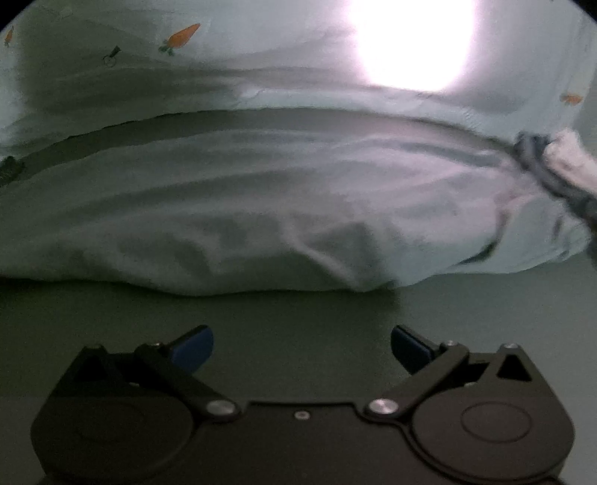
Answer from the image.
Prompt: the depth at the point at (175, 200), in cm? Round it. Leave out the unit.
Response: 22

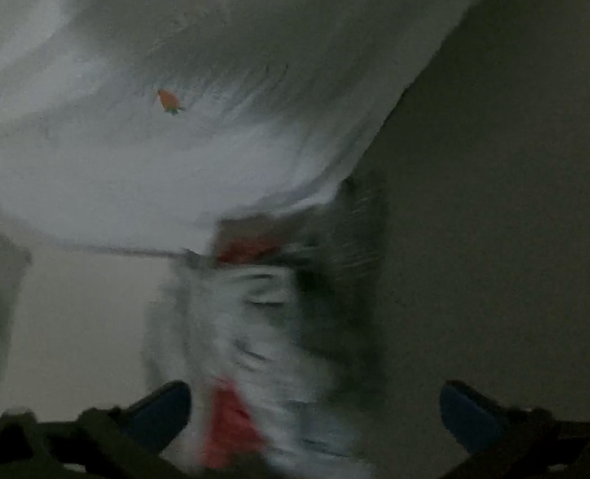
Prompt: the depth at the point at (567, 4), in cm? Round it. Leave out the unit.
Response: 24

